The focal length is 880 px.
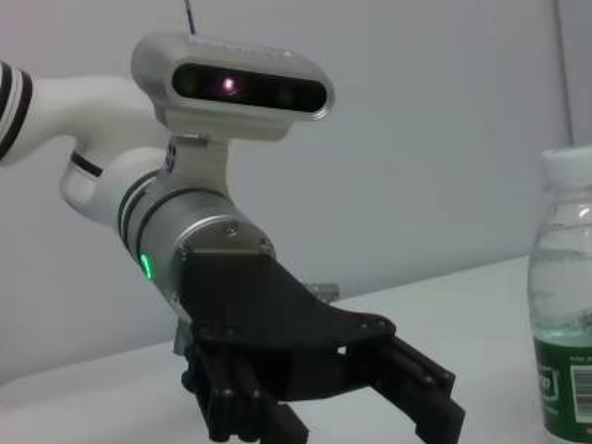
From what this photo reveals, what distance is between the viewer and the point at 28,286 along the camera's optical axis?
821mm

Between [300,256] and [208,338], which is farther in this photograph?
[300,256]

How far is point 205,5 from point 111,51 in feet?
0.32

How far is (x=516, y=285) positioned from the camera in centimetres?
83.6

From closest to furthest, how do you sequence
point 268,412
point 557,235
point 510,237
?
point 268,412
point 557,235
point 510,237

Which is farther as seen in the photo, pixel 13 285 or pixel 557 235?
pixel 13 285

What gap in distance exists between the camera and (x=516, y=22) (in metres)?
0.91

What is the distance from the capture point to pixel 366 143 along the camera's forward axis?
890mm

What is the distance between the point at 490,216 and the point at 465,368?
313 mm

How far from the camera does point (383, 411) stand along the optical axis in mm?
600

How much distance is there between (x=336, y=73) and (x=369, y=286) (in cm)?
22.1

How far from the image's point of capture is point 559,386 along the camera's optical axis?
0.45 meters

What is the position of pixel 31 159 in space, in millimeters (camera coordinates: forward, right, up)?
(803, -232, 54)

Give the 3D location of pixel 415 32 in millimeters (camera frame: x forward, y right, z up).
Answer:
(885, 120, 189)

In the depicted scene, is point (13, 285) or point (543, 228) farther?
point (13, 285)

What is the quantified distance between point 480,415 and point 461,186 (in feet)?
1.28

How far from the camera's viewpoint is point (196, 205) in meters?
0.46

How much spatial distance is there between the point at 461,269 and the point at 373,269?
0.320 ft

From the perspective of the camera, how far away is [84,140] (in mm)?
528

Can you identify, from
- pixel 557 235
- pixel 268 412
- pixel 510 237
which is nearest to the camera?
pixel 268 412

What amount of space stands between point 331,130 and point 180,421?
1.161 feet

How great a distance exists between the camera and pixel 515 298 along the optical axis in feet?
2.61

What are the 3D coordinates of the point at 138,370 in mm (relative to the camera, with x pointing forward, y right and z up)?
(780, -137, -130)
